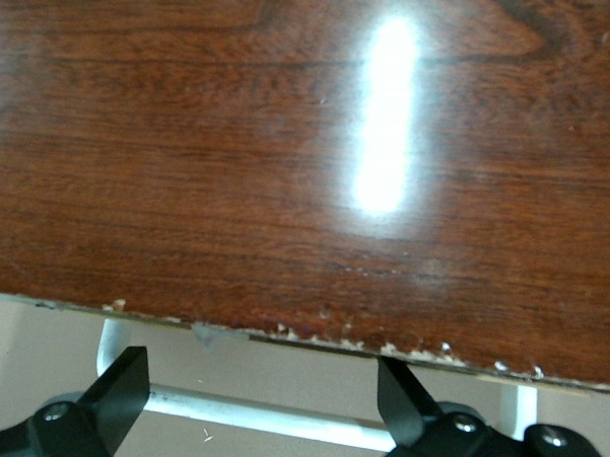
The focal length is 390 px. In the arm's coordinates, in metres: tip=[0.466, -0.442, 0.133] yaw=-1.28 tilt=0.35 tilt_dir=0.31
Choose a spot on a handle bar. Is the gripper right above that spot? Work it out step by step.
Handle bar: at (265, 413)
Spot straight below the gripper: (277, 351)
Error right in the picture ≈ 0.000 m
Error up in the picture ≈ -0.021 m
Picture right, in the arm's axes = (cos(yaw), sin(yaw)) = (cos(-1.28), sin(-1.28)) = (0.287, -0.958)
Picture up, in the arm's axes = (-sin(yaw), cos(yaw)) = (0.958, 0.287)
Move = error right × picture right + error up × picture up = 0.000 × (0.287, -0.958) + (-0.021) × (0.958, 0.287) = (-0.020, -0.006) m
Target = tip + move = (0.466, -0.442) + (-0.020, -0.006) = (0.446, -0.448) m
Distance to move = √((-0.020)² + (-0.006)²) = 0.021 m
Lined up (within 0.02 m)? 0.021 ≥ 0.02, so no
